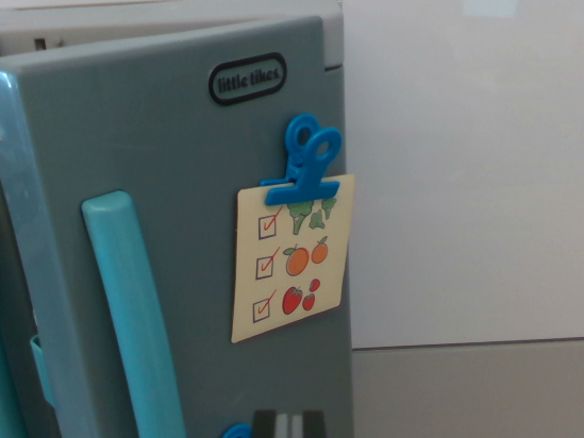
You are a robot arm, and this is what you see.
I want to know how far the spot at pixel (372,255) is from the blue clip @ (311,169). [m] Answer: approx. 0.295 m
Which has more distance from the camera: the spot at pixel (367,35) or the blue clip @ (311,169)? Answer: the spot at pixel (367,35)
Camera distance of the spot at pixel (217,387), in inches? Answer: approx. 12.1 in
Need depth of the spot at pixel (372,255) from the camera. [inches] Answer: approx. 23.3 in
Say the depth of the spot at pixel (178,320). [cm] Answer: approx. 28.1 cm
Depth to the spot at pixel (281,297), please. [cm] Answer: approx. 32.1 cm
